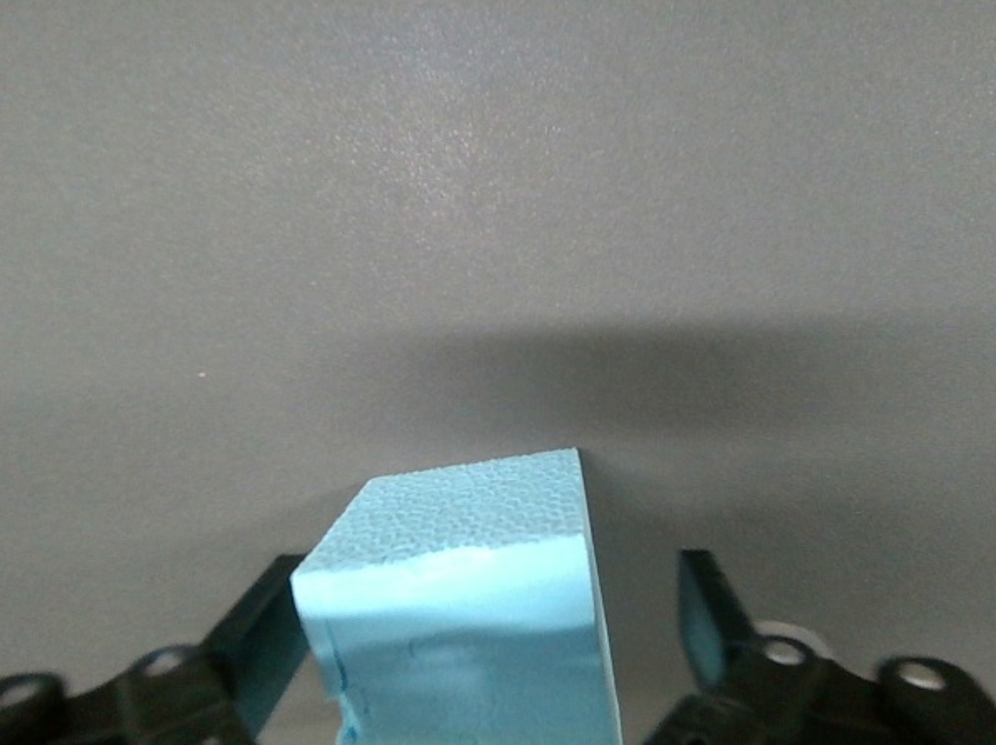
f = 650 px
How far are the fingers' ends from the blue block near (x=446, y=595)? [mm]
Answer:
51 millimetres.
